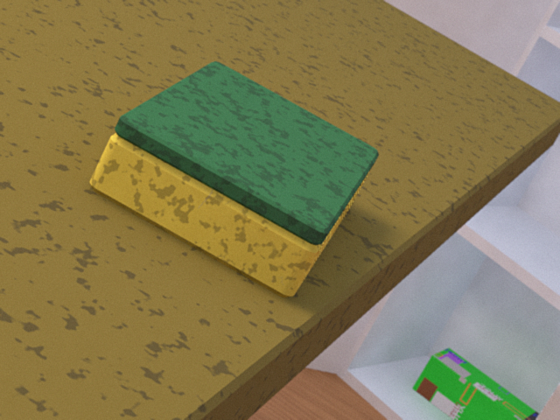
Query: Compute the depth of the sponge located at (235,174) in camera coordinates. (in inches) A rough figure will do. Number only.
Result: 16
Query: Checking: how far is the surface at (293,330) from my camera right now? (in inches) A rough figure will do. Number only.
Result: 15
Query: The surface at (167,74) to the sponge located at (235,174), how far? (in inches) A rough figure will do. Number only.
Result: 6
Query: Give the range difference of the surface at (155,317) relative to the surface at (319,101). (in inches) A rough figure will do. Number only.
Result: -10
